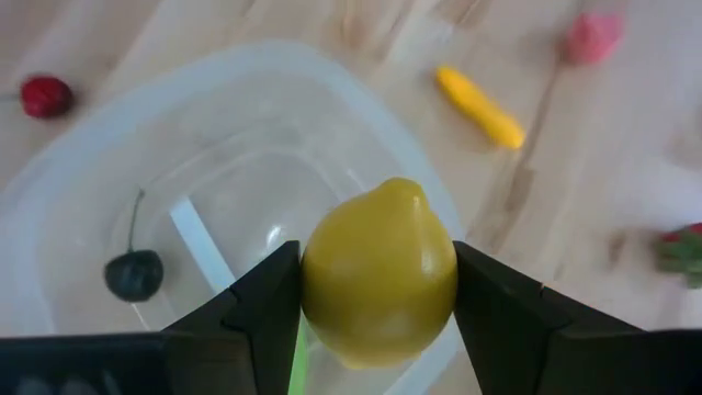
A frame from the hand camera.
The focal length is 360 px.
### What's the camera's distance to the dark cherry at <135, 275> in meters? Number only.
0.169

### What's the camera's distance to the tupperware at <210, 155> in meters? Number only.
0.194

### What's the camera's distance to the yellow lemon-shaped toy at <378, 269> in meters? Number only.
0.089

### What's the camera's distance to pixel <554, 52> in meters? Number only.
0.228

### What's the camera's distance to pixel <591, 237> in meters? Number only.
0.208

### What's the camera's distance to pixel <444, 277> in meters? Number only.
0.092

